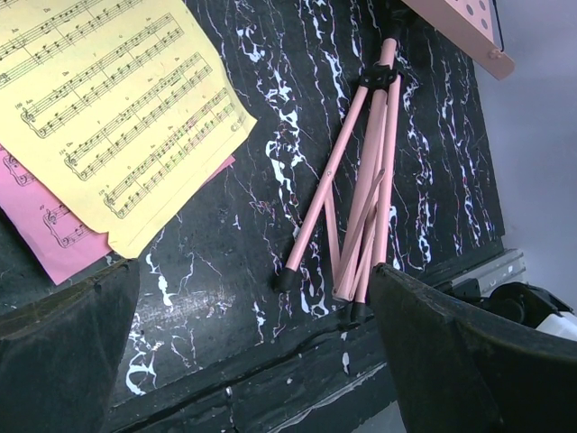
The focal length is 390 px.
Operator: Looking at this photo, is the point at column 146, row 412 farther from the camera than the point at column 68, row 406?
Robot: Yes.
Operator: Looking at this photo, is the point at column 2, row 128 farther from the camera than the point at column 385, row 271?
Robot: Yes.
Operator: Looking at this photo, is the point at column 446, row 157 farther from the camera than the point at column 378, row 62?
Robot: Yes.
